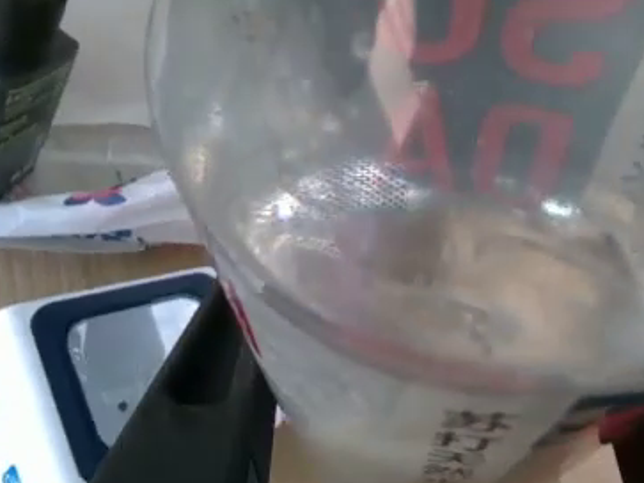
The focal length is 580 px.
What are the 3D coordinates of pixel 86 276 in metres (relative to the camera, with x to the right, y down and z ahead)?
(-0.133, 0.020, 0.341)

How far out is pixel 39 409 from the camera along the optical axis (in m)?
0.229

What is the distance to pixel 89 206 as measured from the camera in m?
0.300

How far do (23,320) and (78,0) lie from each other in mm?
230

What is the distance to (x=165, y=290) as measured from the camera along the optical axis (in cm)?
28.3

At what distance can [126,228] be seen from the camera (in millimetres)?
324

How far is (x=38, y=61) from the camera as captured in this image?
279mm

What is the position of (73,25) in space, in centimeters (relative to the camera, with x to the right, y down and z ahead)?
(-15.5, -13.6, 38.0)

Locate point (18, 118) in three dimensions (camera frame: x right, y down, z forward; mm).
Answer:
(-146, -60, 294)

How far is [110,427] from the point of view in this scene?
0.773ft

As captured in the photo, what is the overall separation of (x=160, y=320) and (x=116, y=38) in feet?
0.704

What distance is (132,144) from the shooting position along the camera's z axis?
407 millimetres

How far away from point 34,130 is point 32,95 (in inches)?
1.30

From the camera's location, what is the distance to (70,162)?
1.257 ft

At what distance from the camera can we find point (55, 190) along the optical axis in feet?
1.207
